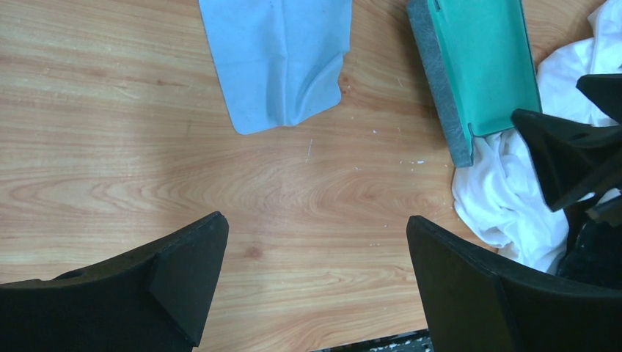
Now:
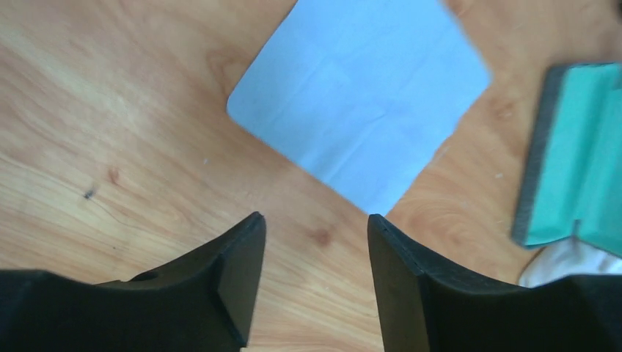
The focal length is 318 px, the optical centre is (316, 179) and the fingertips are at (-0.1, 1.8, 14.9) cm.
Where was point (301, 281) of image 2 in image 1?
[259, 288]
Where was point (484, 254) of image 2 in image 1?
[404, 191]
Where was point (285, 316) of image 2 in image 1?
[264, 315]
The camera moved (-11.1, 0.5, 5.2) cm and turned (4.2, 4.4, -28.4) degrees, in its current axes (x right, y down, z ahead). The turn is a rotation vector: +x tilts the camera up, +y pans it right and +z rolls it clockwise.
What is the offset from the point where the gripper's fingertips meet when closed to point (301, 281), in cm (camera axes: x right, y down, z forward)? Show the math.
Match in image 1: (259, 288)
Lens distortion: small
With the camera's turn undone = (259, 288) rotated by (-4.2, -4.4, 28.4) degrees = (179, 268)
Parallax in x = 179 - 301 = -122 px
Pixels from centre = 179 - 316 = -137 px
Depth = (focal length × move right - pixels from centre × move ahead) / parallax = (318 × (-11.1) - (-137) × 5.2) / (-122) = (-3529.8 - (-712.4)) / (-122) = -2817.4 / (-122) = 23.1 cm
Right of the camera = (x - centre x) × depth / focal length = (301 - 316) × 23.1 / 318 = -1.1 cm
Down from the camera = (y - centre y) × depth / focal length = (281 - 179) × 23.1 / 318 = 7.4 cm
From the fingertips = (right, down, depth) - fingertips = (-1.1, 7.4, 23.1) - (-0.1, 1.8, 14.9) = (-1.0, 5.6, 8.2) cm
Would closing now pinch that exact spot? no
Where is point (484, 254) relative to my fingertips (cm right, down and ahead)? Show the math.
Match in image 1: (404, 191)
Lens distortion: small
With the camera's turn undone = (404, 191) rotated by (-4.2, -4.4, 28.4) degrees = (358, 247)
Parallax in x = 358 - 484 = -126 px
Pixels from centre = 358 - 316 = 42 px
Depth = (focal length × move right - pixels from centre × move ahead) / parallax = (318 × (-11.1) - 42 × 5.2) / (-126) = (-3529.8 - 218.4) / (-126) = -3748.2 / (-126) = 29.7 cm
Right of the camera ≈ 15.8 cm
Down from the camera ≈ 7.1 cm
From the fingertips = (right, down, depth) - fingertips = (15.8, 7.1, 29.7) - (-0.1, 1.8, 14.9) = (15.9, 5.3, 14.8) cm
Would closing now pinch that exact spot? no
